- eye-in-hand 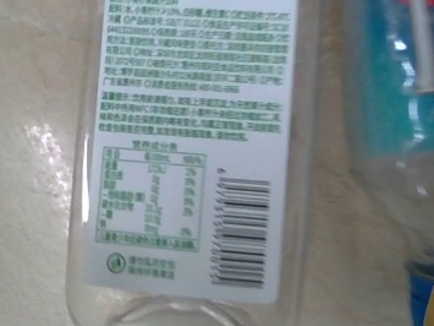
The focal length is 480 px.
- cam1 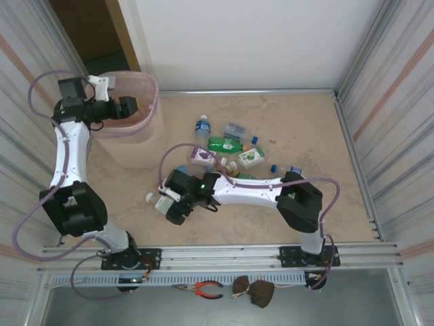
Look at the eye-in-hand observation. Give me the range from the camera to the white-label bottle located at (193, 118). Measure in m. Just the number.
0.127

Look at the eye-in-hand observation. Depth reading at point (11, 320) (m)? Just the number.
0.175

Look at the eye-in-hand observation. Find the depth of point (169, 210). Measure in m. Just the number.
0.128

